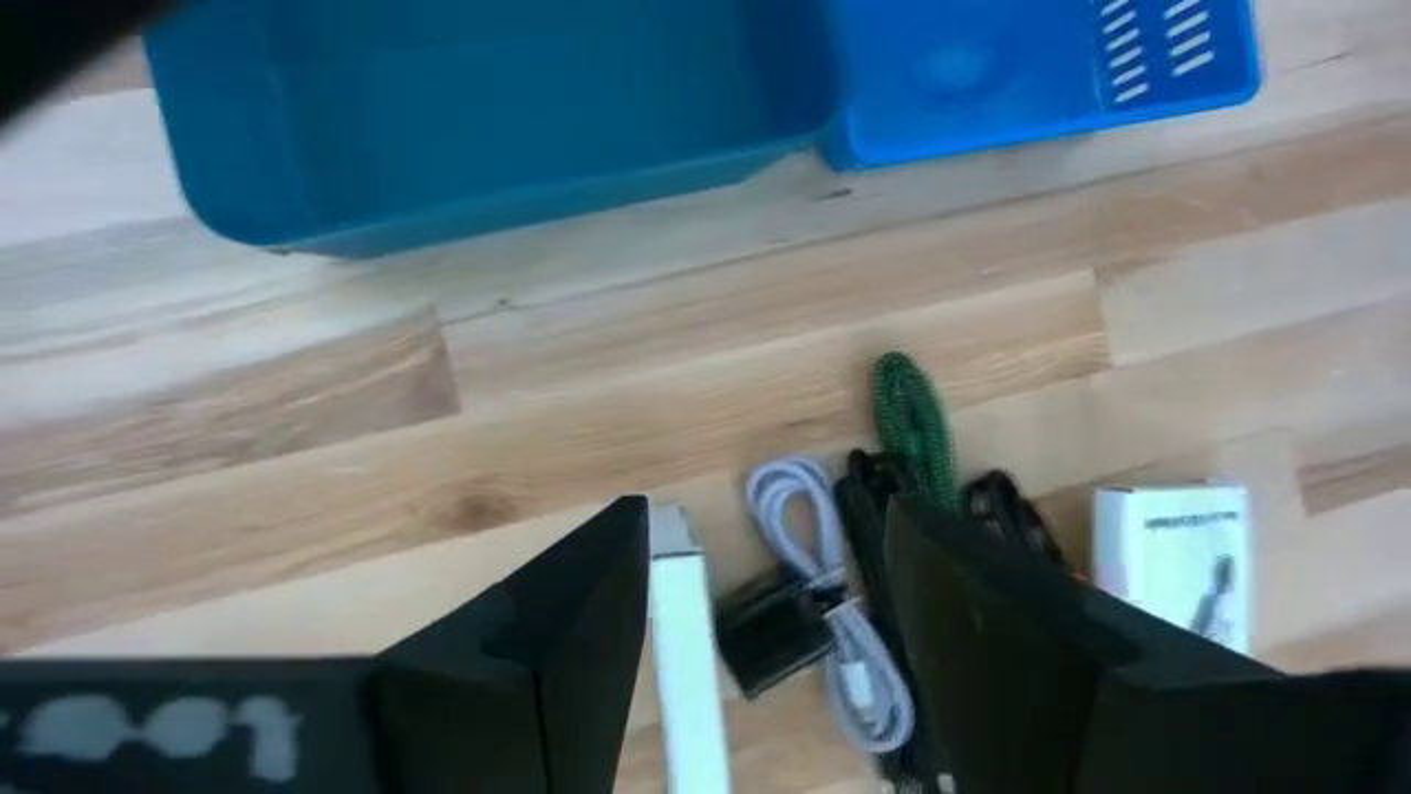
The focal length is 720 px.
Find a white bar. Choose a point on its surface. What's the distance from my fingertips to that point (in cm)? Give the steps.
Where the fingertips would meet: pixel (776, 529), depth ≈ 11.0 cm
White bar: pixel (684, 627), depth ≈ 18.7 cm
Ahead = object depth - fingertip depth = 18.7 - 11.0 = 7.7 cm
Right of the fingertips ≈ -1.7 cm
Down from the fingertips ≈ 3.9 cm
Distance = √(ahead² + right² + down²) = √(7.7² + (-1.7)² + 3.9²) = 8.8 cm
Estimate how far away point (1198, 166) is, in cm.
30.7
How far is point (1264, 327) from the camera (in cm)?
31.4
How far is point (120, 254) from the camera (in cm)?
23.8
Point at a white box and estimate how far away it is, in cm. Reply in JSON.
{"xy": [1173, 561], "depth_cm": 27.0}
